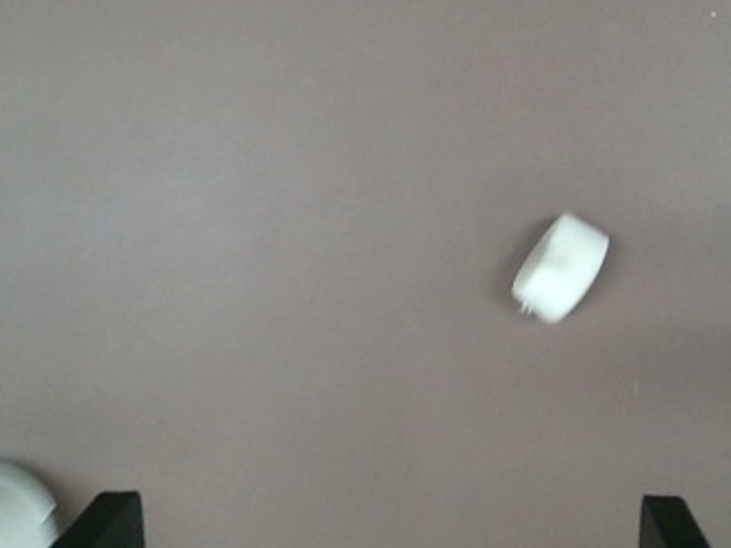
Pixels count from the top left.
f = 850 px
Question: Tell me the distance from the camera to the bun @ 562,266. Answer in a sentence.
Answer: The camera sees the bun @ 562,266 at a depth of 49.1 cm.

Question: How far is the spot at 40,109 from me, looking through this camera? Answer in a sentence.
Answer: Along the camera's viewing axis, the spot at 40,109 is 55.7 cm out.

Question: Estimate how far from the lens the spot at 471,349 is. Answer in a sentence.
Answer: The camera is separated from the spot at 471,349 by 53.6 cm.

